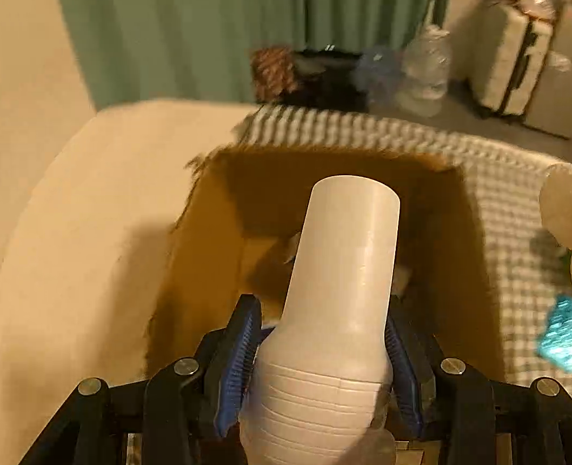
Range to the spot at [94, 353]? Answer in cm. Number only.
32.1
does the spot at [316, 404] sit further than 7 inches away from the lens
No.
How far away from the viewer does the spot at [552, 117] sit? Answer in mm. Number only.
1289
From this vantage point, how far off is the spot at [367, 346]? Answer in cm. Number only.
9.1
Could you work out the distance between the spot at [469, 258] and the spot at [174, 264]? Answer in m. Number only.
0.217
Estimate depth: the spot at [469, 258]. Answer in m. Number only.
0.226
